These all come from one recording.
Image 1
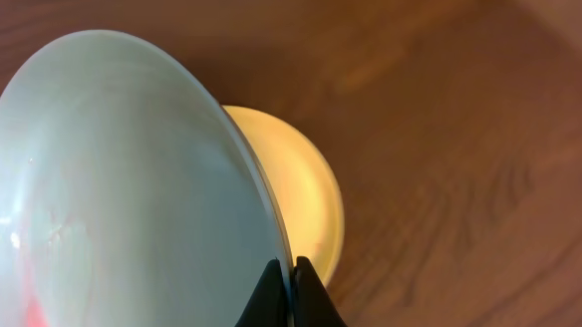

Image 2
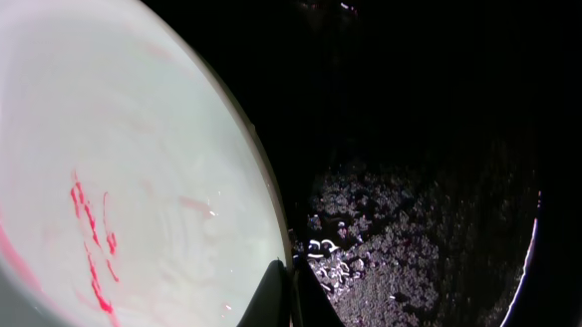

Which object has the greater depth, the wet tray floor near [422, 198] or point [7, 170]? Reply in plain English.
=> The more distant is point [7, 170].
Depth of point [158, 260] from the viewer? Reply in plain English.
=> Approximately 13.6 cm.
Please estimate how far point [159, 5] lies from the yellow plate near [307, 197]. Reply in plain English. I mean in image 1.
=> roughly 25.4 cm
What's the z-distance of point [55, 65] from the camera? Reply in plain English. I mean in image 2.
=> Approximately 12.1 cm.
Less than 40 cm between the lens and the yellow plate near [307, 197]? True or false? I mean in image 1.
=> true
